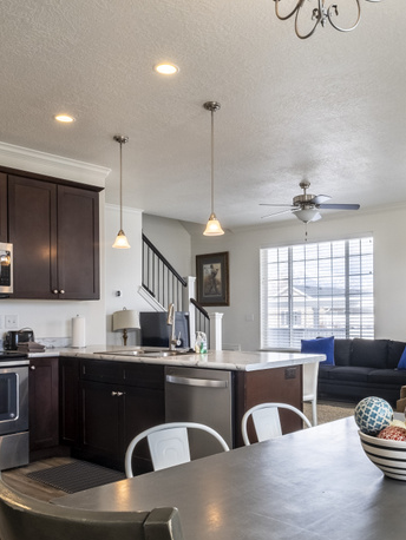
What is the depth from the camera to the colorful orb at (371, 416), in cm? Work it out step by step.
Edge pixels: (374, 396), (374, 436)
Physical size across the line of sight ≈ 10.9 cm
Size in pixels = 436 - 396 = 40 px
Focal length ≈ 500 px
Depth = focal length · physical size / size in pixels = 500 · 10.9 / 40 = 136.2 cm
